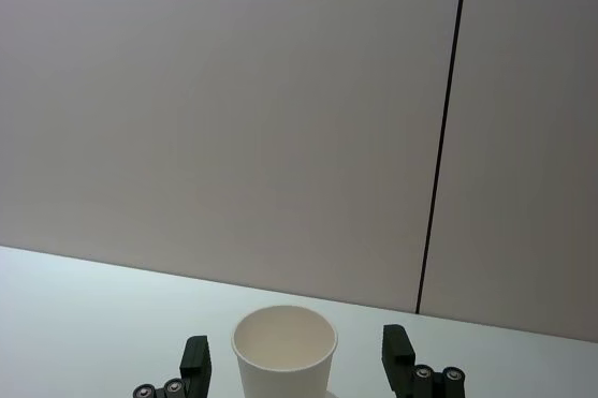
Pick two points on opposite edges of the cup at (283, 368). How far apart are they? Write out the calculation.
True size ≈ 8.1 cm
Edge pixels: (239, 374), (331, 362)
Apparent size = √((331 − 239)² + (374 − 362)²) = 93 px
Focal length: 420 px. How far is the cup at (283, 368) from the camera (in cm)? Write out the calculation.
Distance from the camera = focal length × true size ÷ apparent size = 420 × 8.1 ÷ 93 = 36.6 cm
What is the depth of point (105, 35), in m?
0.550
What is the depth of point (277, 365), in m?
0.427
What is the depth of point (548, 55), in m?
0.422
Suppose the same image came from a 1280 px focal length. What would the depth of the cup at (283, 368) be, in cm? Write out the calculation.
Distance from the camera = focal length × true size ÷ apparent size = 1280 × 8.1 ÷ 93 = 111.5 cm
